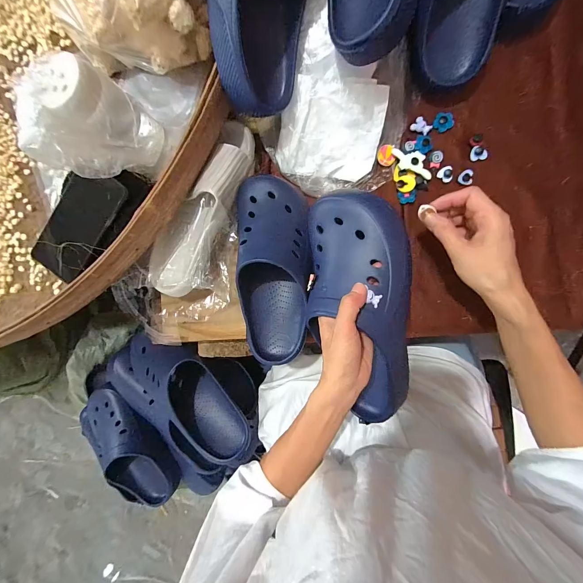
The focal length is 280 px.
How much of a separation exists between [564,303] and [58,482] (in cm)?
201.6

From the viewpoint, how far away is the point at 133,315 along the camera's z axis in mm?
479

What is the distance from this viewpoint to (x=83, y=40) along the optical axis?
1.304 feet

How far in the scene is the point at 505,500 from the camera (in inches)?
10.42

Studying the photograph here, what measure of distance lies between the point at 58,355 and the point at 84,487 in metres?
0.849

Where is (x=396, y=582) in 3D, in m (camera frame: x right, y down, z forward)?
(0.066, 0.183, 0.180)

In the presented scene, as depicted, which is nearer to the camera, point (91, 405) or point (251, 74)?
point (251, 74)

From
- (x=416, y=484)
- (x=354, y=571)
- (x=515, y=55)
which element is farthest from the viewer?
(x=515, y=55)

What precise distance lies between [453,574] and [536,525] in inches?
4.40

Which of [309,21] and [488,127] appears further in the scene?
[488,127]

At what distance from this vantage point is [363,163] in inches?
15.83

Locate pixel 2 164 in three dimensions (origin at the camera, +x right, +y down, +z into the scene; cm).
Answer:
(-47.6, -20.9, 45.6)

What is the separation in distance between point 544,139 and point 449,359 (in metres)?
0.348

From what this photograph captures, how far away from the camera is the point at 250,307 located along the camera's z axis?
0.408m

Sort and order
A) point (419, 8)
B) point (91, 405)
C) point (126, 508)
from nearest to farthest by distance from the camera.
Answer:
1. point (419, 8)
2. point (91, 405)
3. point (126, 508)

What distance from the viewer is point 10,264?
46.4cm

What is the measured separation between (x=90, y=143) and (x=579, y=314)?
64.4cm

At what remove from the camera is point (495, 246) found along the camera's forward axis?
0.286 metres

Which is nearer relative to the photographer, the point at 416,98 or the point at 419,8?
the point at 419,8

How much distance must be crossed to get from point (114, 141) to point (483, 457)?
2.212 ft

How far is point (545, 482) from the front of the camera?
0.978ft

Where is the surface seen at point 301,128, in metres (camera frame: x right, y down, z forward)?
(0.014, -0.226, 0.391)

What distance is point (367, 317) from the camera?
0.301 metres
